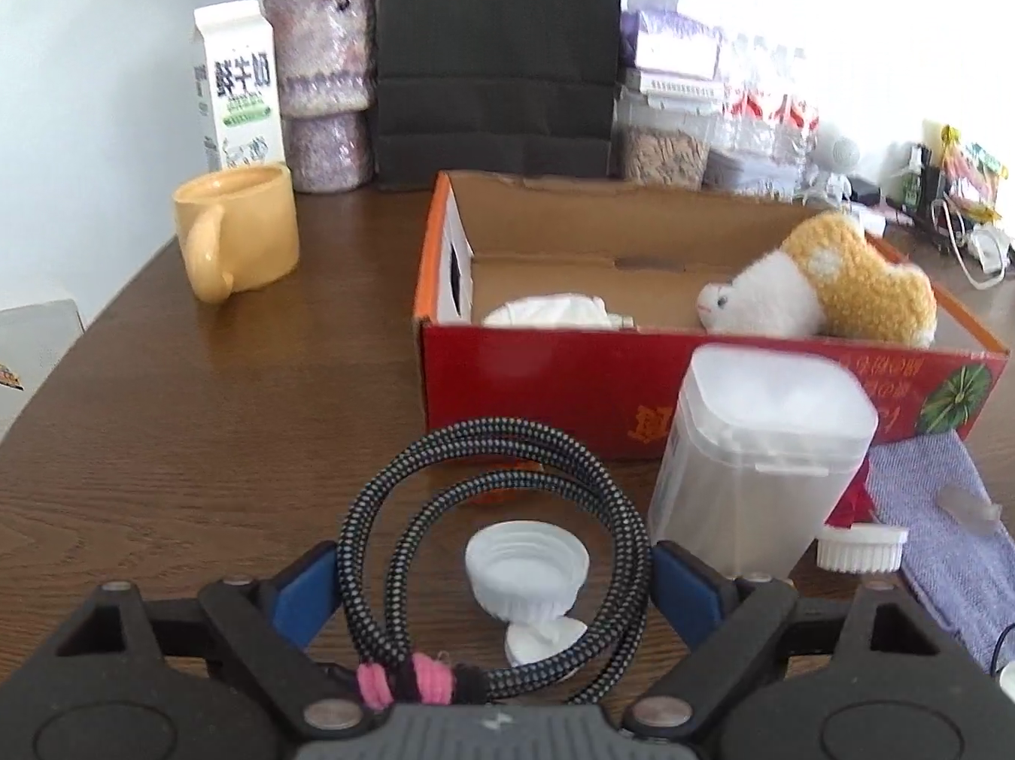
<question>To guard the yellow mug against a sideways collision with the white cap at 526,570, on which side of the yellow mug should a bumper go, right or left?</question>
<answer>right</answer>
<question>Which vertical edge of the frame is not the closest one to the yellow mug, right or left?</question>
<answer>right</answer>
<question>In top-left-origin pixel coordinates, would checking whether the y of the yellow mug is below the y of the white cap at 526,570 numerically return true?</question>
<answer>yes</answer>
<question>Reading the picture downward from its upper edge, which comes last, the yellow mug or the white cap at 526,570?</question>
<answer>the white cap</answer>
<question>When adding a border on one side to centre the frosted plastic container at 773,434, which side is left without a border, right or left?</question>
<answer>left</answer>
